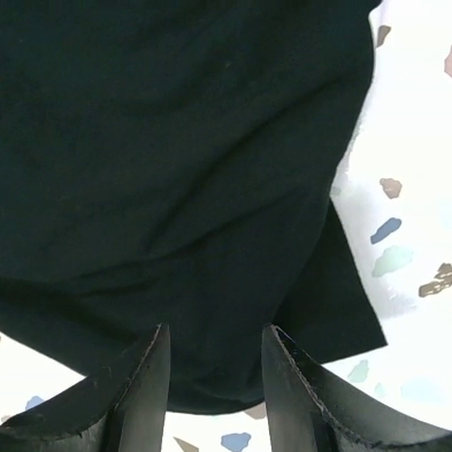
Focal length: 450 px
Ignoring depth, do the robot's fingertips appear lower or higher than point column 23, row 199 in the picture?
lower
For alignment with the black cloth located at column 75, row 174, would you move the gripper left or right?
left
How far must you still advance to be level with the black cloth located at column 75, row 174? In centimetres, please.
10.0 centimetres
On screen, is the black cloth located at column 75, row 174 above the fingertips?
yes
